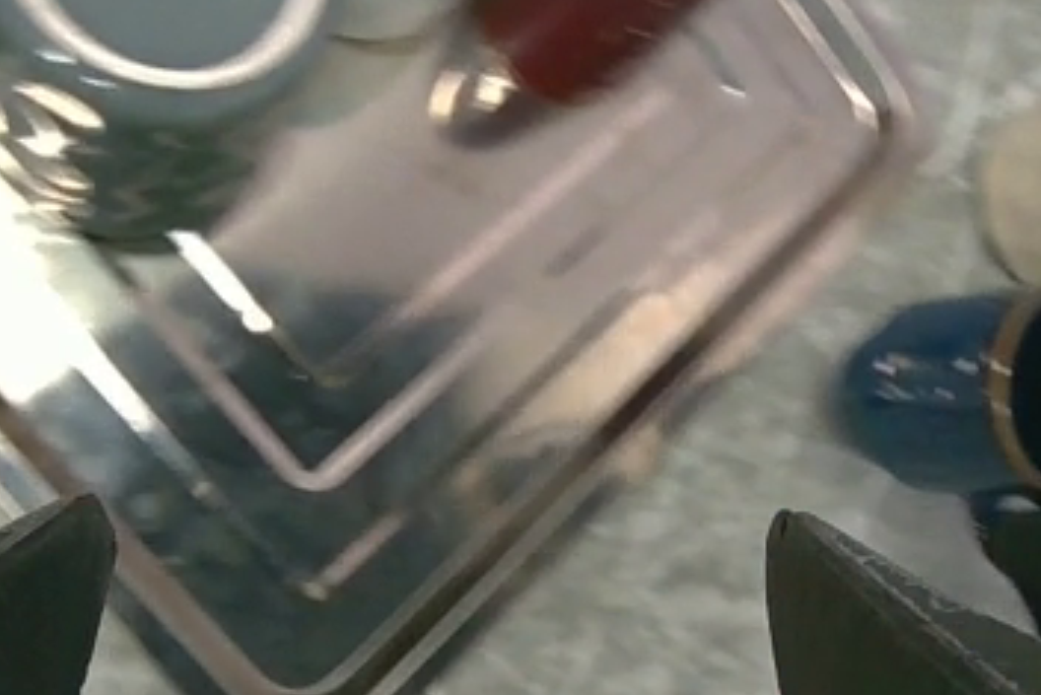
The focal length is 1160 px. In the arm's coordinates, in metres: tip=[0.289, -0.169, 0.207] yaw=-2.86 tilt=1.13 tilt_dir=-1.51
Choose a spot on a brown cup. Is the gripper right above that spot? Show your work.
Brown cup: at (592, 1)
Where the gripper would land: (162, 580)
Gap right in the picture ≈ 0.104 m
Gap up in the picture ≈ 0.173 m
Picture right, in the arm's axes = (cos(yaw), sin(yaw)) = (cos(-2.86), sin(-2.86)) = (-0.961, -0.278)
Picture up, in the arm's axes = (-sin(yaw), cos(yaw)) = (0.278, -0.961)
Move = gap right × picture right + gap up × picture up = 0.104 × (-0.961, -0.278) + 0.173 × (0.278, -0.961) = (-0.052, -0.195) m
Target = tip + move = (0.289, -0.169) + (-0.052, -0.195) = (0.237, -0.364) m
Length of the move = √((-0.052)² + (-0.195)²) = 0.202 m
Lined up (within 0.02 m)? 0.202 ≥ 0.02, so no
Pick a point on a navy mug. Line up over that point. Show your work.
Navy mug: at (953, 400)
Where the gripper would land: (162, 580)
Gap right in the picture ≈ 0.205 m
Gap up in the picture ≈ 0.055 m
Picture right, in the arm's axes = (cos(yaw), sin(yaw)) = (cos(-2.86), sin(-2.86)) = (-0.961, -0.278)
Picture up, in the arm's axes = (-sin(yaw), cos(yaw)) = (0.278, -0.961)
Move = gap right × picture right + gap up × picture up = 0.205 × (-0.961, -0.278) + 0.055 × (0.278, -0.961) = (-0.182, -0.110) m
Target = tip + move = (0.289, -0.169) + (-0.182, -0.110) = (0.107, -0.279) m
Length of the move = √((-0.182)² + (-0.110)²) = 0.213 m
Lined up before moving (within 0.02 m)? 0.213 ≥ 0.02, so no
